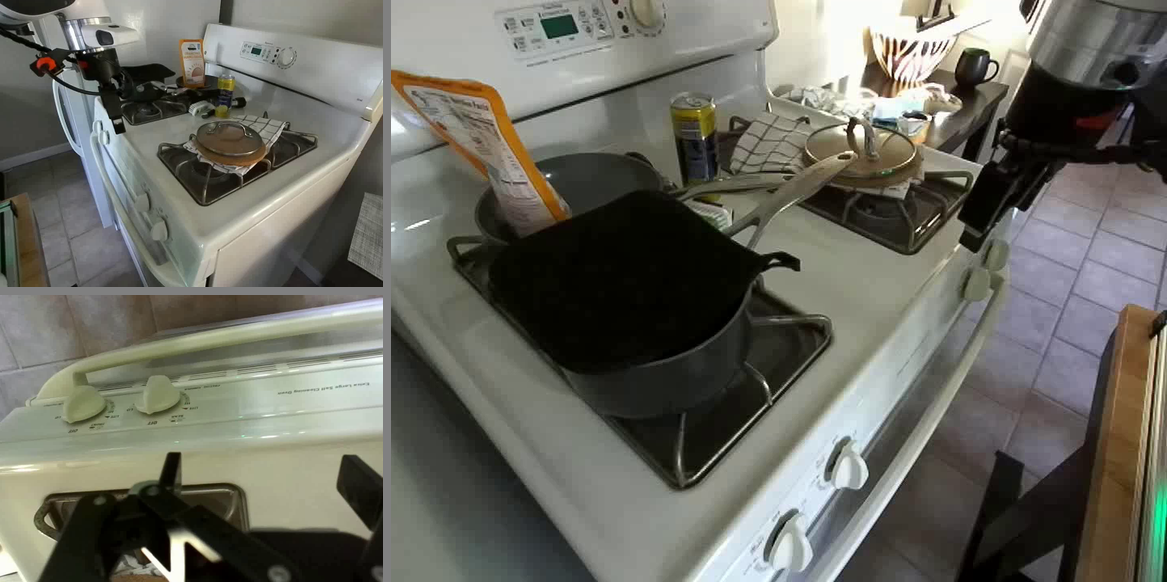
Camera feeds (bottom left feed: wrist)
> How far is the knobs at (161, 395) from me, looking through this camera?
31.8 cm or so.
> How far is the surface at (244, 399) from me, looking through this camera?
The surface at (244, 399) sits about 31.3 cm away.
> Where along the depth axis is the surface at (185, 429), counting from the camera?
Its depth is about 29.1 cm.
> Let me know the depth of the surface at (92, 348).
Around 84.4 cm.
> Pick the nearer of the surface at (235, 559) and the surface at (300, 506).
The surface at (235, 559) is closer.
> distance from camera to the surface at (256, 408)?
I'd say 29.6 cm.
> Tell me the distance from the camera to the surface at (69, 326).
The depth is 82.5 cm.
